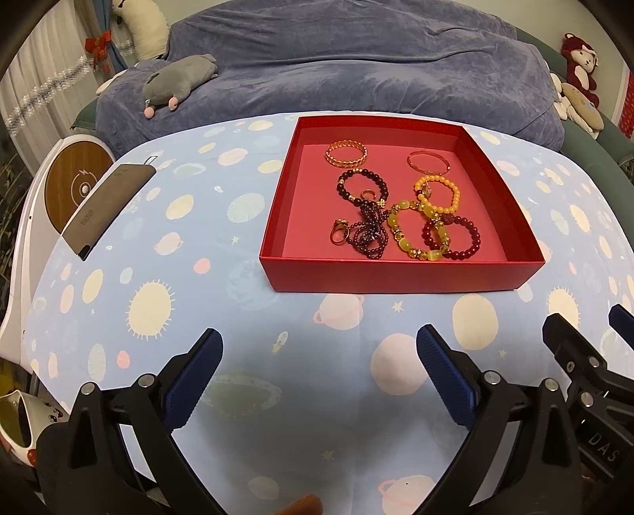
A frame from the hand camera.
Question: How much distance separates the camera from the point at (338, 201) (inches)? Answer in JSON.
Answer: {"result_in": 10.3}

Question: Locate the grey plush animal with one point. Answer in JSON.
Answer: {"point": [178, 79]}

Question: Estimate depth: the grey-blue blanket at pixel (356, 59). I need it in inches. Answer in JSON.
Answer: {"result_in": 33.5}

